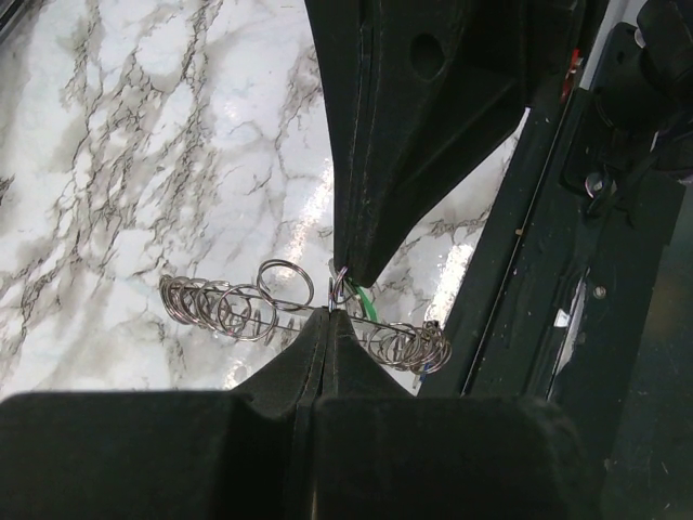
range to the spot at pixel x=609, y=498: 33.0cm
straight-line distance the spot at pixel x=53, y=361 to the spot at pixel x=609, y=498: 44.3cm
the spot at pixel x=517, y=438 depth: 3.1cm
